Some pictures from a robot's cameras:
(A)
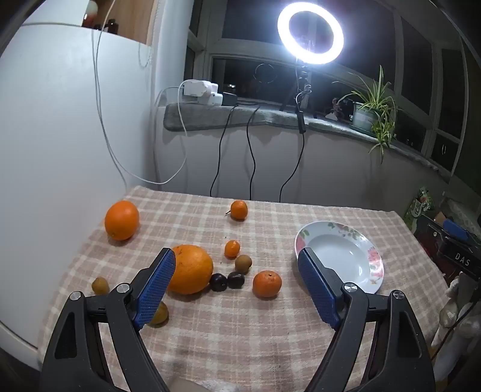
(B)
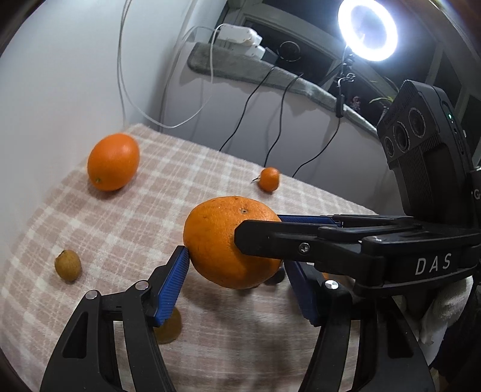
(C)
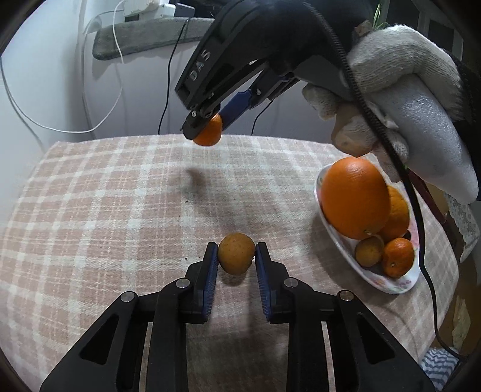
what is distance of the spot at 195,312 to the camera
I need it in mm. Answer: 64 millimetres
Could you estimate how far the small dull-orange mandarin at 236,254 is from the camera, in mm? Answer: 120 millimetres
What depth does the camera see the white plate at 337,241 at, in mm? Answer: 129 millimetres
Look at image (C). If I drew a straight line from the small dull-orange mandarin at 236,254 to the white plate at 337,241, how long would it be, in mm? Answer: 80 millimetres
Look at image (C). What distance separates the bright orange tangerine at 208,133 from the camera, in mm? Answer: 167 millimetres
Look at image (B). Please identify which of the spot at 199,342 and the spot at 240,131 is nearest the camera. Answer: the spot at 199,342
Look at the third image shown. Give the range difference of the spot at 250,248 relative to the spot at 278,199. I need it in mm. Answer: -73 millimetres
